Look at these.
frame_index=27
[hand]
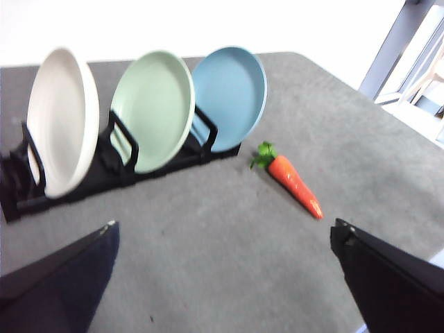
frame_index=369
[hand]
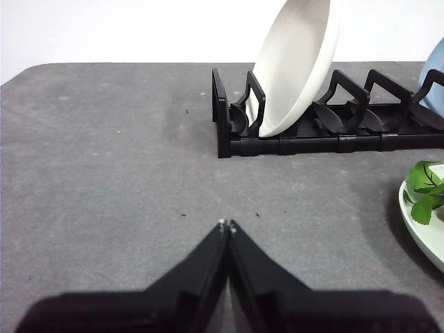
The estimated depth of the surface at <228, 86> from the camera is 61cm.
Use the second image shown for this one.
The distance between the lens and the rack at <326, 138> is 41cm.
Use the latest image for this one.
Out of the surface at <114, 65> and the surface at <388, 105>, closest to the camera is the surface at <388, 105>.
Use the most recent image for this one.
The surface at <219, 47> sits 73cm from the camera.
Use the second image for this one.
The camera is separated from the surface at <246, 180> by 36cm.
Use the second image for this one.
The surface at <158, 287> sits 8cm from the camera.
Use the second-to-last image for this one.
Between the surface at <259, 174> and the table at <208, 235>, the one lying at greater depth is the surface at <259, 174>.
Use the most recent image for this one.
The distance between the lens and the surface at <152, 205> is 32cm.
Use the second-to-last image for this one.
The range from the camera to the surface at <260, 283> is 44cm.
